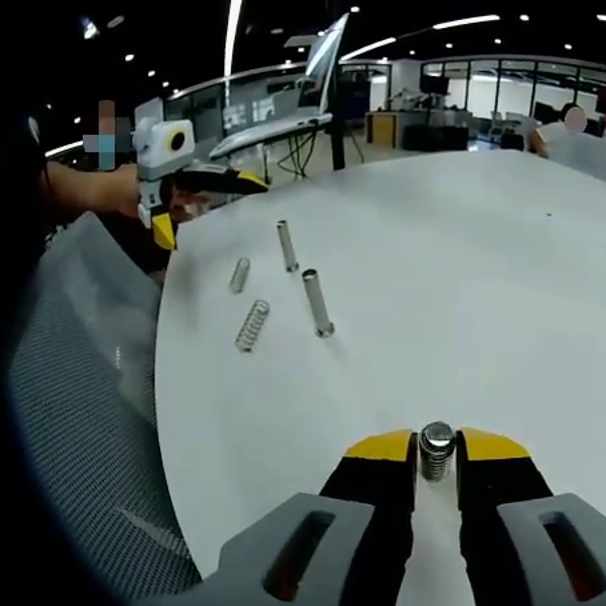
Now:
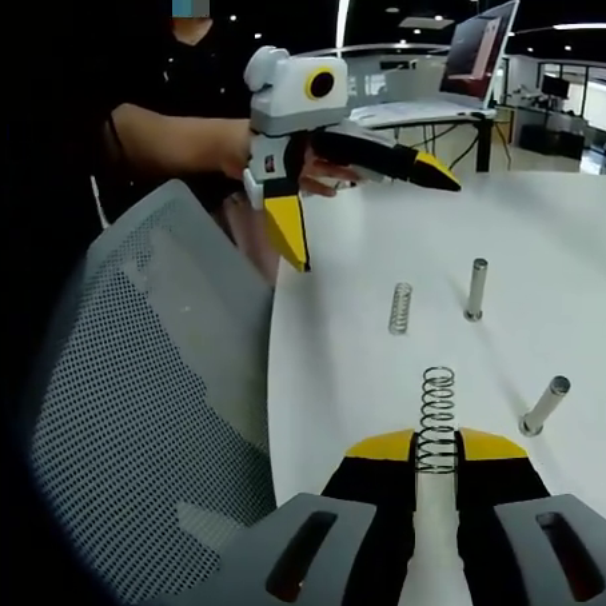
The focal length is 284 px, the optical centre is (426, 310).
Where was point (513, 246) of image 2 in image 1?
[341, 219]
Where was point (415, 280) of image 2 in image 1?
[257, 258]
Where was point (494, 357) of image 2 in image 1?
[304, 292]
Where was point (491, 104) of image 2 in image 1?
[332, 110]
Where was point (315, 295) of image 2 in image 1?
[188, 286]
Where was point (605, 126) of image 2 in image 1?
[488, 114]
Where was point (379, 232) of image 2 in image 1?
[238, 234]
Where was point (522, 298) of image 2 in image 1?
[337, 251]
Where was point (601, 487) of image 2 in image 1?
[397, 371]
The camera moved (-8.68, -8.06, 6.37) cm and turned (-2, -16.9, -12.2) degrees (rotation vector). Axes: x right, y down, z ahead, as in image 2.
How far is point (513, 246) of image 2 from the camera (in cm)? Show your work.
Match in image 1: (341, 219)
Lens distortion: too large to triangulate
Depth ≈ 34.5 cm
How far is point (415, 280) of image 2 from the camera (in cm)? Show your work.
Match in image 1: (257, 258)
Lens distortion: too large to triangulate
Depth ≈ 29.2 cm
